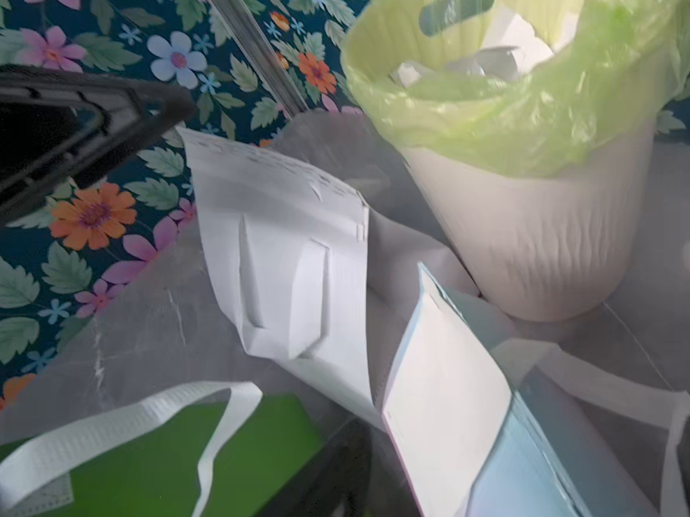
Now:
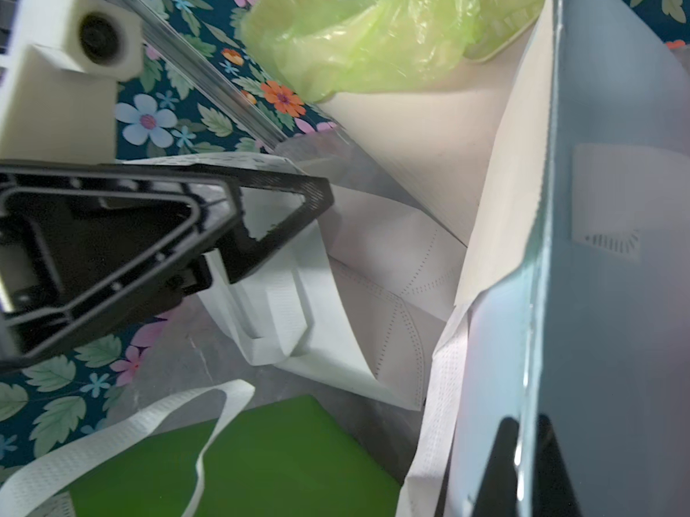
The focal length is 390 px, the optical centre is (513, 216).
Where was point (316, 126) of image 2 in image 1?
[340, 107]
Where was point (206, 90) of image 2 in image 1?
[242, 43]
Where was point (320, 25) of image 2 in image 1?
[435, 96]
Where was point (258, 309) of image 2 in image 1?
[265, 297]
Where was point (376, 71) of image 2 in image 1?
[477, 154]
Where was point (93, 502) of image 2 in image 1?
[88, 479]
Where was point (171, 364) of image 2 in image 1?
[143, 313]
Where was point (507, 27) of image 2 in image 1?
[597, 142]
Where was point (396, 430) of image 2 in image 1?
[371, 451]
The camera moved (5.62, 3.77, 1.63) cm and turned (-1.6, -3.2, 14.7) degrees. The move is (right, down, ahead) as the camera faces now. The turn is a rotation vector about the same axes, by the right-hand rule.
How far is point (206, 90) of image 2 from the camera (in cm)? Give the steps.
Same point in image 1: (242, 43)
Lens distortion: small, but non-square pixels can throw off triangulation
Depth ≈ 78.4 cm
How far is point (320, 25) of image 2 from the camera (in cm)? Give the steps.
Same point in image 1: (435, 96)
Lens distortion: small, but non-square pixels can throw off triangulation
Depth ≈ 20.9 cm
